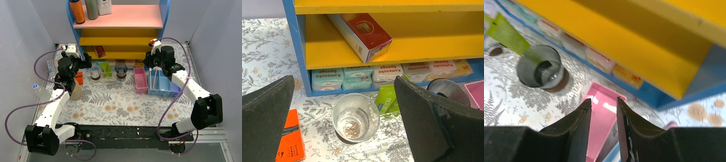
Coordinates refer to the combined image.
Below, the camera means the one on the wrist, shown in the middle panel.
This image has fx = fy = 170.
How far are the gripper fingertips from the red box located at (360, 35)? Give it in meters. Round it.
0.16
